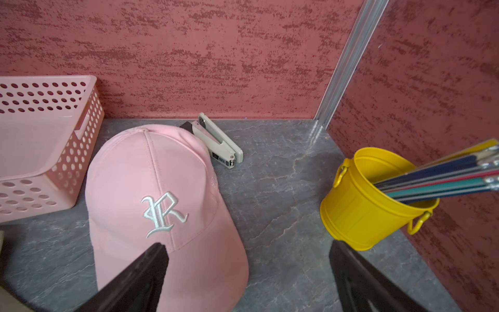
1. need to line the fingers up with the stapler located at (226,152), which way, left or right?
Left
2. need to line the fingers up with the pink cap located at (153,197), which way, left or right?
Left
3. How far does the hand need to go straight ahead to be even with the stapler? Use meters.
0.24 m
4. If the end effector travels 0.1 m straight along where it's pointed, does it stop short of the pink cap? (yes/no)
No
